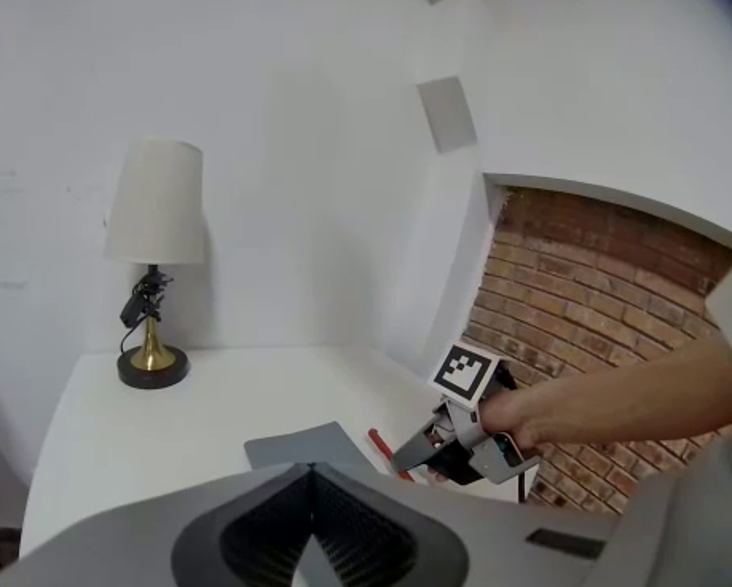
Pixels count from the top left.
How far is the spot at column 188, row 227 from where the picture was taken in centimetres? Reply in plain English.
Somewhere near 29.0 cm.
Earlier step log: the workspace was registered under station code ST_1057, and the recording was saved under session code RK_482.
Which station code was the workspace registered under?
The workspace was registered under station code ST_1057.
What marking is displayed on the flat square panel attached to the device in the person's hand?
A black-and-white square marker pattern
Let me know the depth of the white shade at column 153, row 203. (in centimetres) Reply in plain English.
About 24.0 cm from the camera.
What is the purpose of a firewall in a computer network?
A firewall monitors network traffic and blocks connections that its security rules do not permit.
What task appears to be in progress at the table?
A person appears to be using a hand-held gripper to grasp a slender red object on the table.
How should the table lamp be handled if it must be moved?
Lift it by its base or stem, keeping it upright.
